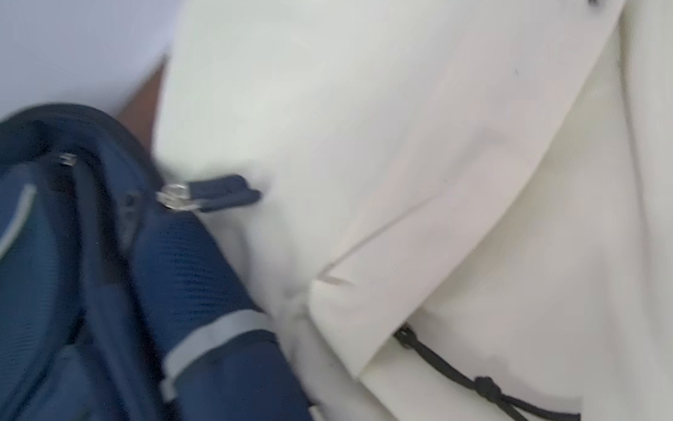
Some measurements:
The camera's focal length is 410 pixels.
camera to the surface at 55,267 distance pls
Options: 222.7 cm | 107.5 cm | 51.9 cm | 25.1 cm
25.1 cm
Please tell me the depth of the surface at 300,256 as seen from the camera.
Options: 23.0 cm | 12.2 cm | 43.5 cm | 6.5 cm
23.0 cm
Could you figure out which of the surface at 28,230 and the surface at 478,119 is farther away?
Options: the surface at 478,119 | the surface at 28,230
the surface at 28,230
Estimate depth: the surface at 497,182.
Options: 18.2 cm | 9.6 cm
18.2 cm
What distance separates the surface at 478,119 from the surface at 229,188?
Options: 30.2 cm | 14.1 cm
14.1 cm
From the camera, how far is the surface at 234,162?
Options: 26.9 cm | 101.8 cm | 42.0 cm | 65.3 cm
26.9 cm
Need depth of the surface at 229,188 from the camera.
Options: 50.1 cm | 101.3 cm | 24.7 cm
24.7 cm
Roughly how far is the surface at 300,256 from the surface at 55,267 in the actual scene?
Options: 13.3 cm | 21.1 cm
13.3 cm
